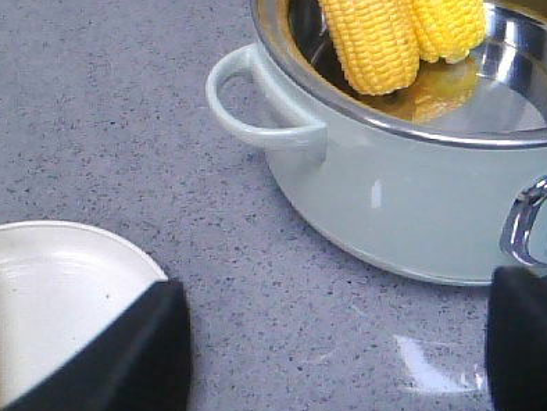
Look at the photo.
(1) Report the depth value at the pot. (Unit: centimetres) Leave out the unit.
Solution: 29.7
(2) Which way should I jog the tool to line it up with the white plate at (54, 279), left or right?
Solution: left
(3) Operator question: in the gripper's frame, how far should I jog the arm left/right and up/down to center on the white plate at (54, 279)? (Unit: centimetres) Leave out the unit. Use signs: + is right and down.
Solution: -15.6, 14.2
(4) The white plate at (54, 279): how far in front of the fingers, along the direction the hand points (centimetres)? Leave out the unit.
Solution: 23.6
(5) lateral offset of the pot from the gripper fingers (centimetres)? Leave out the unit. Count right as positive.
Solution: 8.8
